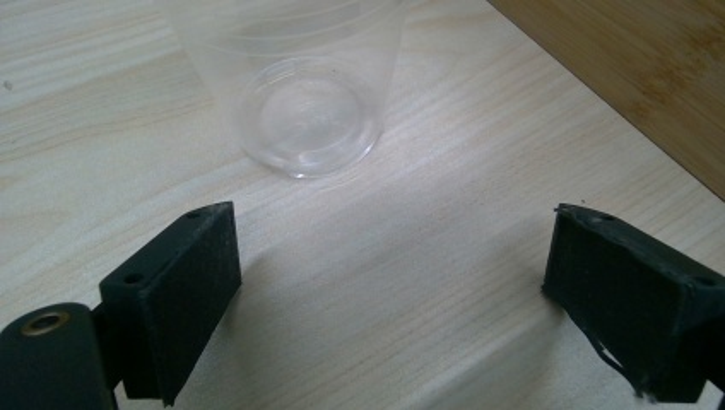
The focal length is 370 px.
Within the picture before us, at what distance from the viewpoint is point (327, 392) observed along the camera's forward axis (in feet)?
0.287

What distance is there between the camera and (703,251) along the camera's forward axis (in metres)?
0.103

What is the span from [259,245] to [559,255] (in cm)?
7.7

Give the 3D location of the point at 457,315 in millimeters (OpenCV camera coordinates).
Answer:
(24, 28, 96)

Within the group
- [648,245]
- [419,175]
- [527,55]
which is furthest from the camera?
[527,55]

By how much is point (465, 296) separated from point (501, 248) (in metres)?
0.018

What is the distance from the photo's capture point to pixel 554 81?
0.134 meters

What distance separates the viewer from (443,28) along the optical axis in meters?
0.148

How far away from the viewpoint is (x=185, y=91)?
0.133 meters

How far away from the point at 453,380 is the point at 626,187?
3.13 inches

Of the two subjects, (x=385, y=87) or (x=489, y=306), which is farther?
(x=385, y=87)

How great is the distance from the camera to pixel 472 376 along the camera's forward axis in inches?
3.50

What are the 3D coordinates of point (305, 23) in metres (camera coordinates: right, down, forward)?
(-0.022, -0.070, 0.142)

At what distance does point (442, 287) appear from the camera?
0.325 ft

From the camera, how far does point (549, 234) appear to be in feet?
0.347

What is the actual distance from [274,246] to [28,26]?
0.486 ft

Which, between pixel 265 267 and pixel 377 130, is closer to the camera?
pixel 265 267

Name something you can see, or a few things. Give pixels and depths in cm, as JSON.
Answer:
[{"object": "box wall", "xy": [633, 77], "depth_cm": 11.6}, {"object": "cup", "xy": [308, 94], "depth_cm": 12.6}]
